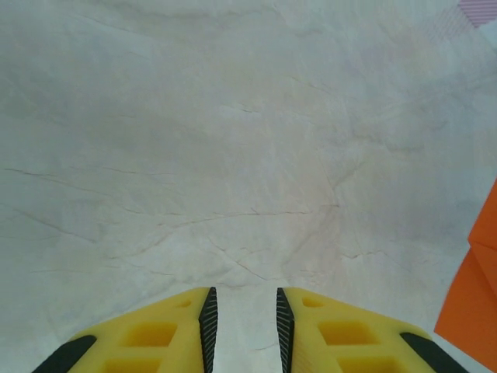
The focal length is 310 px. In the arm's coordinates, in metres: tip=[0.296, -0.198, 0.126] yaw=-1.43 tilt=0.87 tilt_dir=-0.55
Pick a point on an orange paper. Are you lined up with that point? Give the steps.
Orange paper: at (475, 298)
Spot straight below the gripper: (134, 273)
Gap right in the image ≈ 0.264 m
Gap up in the image ≈ -0.032 m
Image right, in the arm's axes = (cos(yaw), sin(yaw)) = (cos(-1.43), sin(-1.43)) = (0.140, -0.990)
Image up, in the arm's axes = (-sin(yaw), cos(yaw)) = (0.990, 0.140)
Move = gap right × image right + gap up × image up = 0.264 × (0.140, -0.990) + (-0.032) × (0.990, 0.140) = (0.005, -0.266) m
Goal = tip + move = (0.296, -0.198) + (0.005, -0.266) = (0.301, -0.464) m
Length of the move = √(0.005² + (-0.266)²) = 0.266 m
Lined up (within 0.02 m)? 0.266 ≥ 0.02, so no
